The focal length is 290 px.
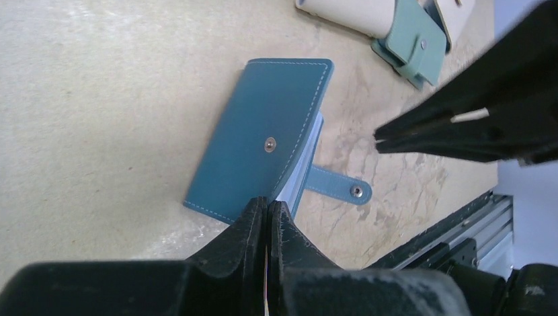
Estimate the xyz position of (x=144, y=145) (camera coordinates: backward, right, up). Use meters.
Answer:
(-0.170, -0.079, 0.007)

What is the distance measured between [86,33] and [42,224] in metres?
0.099

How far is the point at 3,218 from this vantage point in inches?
5.35

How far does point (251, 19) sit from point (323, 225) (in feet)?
0.589

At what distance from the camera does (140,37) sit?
0.167 m

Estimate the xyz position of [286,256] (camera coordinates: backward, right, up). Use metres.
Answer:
(-0.077, 0.002, -0.026)

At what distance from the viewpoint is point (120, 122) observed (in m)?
0.163

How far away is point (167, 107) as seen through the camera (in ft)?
0.583

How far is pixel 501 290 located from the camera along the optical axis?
0.327 metres

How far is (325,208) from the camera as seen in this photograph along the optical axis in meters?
0.261

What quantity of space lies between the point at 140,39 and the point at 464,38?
456mm

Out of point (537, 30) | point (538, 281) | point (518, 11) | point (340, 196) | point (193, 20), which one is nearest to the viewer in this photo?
point (537, 30)

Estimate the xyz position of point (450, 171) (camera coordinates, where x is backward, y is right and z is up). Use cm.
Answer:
(-41.0, 24.7, -2.0)

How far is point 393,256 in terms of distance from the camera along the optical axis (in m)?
0.331

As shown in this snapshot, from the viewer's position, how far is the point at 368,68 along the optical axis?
29.2 centimetres

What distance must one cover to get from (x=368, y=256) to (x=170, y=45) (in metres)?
0.266

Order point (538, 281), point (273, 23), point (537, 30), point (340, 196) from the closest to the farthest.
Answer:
point (537, 30)
point (273, 23)
point (340, 196)
point (538, 281)

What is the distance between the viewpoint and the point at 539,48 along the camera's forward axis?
12.4 cm

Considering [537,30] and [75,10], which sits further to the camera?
[75,10]

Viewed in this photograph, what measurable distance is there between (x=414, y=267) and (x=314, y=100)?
0.300 metres

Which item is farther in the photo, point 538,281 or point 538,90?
point 538,281

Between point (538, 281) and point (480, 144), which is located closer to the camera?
point (480, 144)

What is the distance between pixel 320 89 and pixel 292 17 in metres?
0.108
